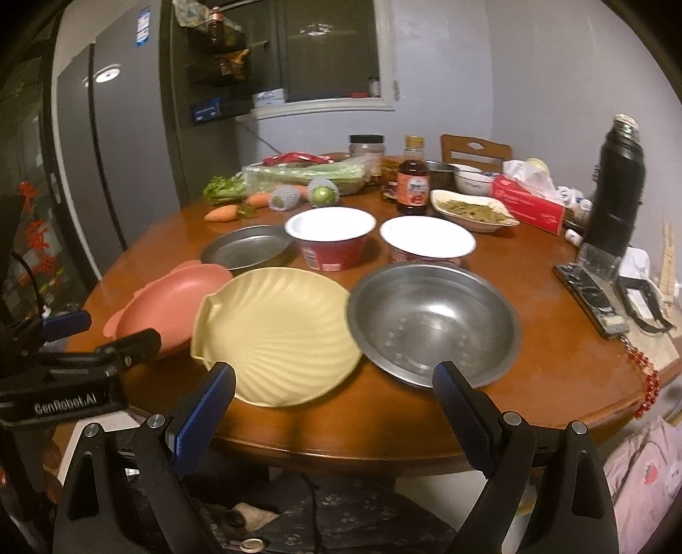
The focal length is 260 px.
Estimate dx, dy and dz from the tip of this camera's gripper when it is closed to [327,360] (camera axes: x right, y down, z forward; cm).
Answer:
(-0.9, 1.8, 7.3)

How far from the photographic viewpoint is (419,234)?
0.320m

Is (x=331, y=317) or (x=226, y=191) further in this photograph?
(x=226, y=191)

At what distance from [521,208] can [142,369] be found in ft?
2.251

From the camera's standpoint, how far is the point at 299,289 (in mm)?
266

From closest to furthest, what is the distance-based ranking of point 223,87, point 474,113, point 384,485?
point 384,485 < point 223,87 < point 474,113

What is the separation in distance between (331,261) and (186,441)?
0.864 feet

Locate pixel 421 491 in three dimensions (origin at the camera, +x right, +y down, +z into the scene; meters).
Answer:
(0.219, 0.516, 0.506)

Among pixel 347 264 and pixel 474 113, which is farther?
pixel 474 113

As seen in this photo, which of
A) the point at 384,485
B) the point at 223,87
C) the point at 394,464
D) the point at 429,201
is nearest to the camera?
the point at 394,464

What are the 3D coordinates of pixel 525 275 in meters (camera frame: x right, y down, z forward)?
(0.268, -0.022, 0.303)

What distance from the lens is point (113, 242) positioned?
40.62 inches

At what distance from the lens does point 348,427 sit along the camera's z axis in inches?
6.61

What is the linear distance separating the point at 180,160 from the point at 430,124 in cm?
130.8

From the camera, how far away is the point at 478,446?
0.064 meters

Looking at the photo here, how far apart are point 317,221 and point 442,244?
0.169 metres

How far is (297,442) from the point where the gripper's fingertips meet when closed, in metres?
0.080

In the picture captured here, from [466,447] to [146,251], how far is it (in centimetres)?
56.8

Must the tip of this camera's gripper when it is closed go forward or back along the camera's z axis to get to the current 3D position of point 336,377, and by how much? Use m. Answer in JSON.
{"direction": "forward", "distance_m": 0.052}

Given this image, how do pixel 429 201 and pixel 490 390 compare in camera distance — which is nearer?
pixel 490 390

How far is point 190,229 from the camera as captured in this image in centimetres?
48.9

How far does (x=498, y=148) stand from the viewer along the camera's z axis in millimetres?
1047

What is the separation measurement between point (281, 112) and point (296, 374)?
1.529 metres

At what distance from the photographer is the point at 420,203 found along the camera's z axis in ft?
1.496

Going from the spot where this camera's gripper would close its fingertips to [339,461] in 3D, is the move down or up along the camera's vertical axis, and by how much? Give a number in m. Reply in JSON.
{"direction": "down", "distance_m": 0.077}

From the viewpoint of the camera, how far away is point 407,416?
6.74 inches

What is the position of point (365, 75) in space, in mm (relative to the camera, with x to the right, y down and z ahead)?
(160, -1221, 1111)
